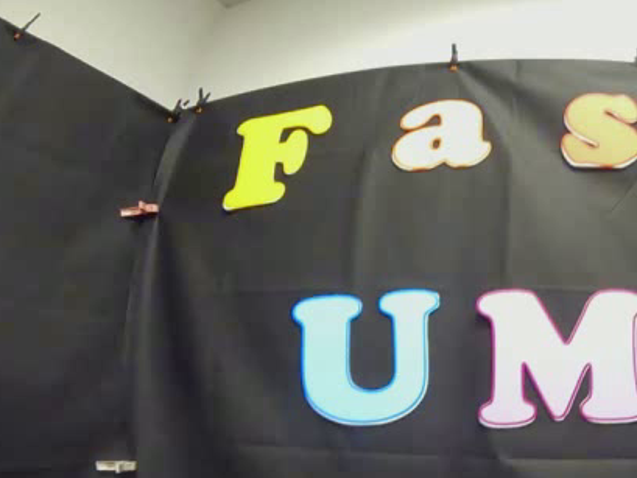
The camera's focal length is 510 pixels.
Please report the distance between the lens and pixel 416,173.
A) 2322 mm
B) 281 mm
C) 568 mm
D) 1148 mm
D

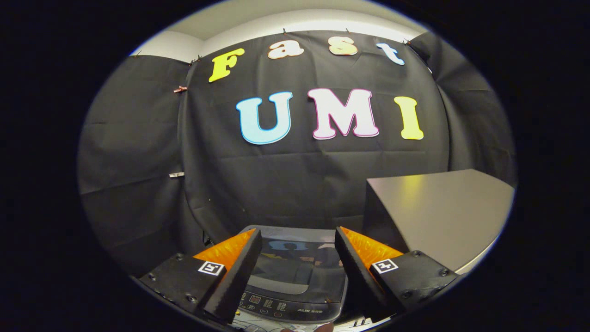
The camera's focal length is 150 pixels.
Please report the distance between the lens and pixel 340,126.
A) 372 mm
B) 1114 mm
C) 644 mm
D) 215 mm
C

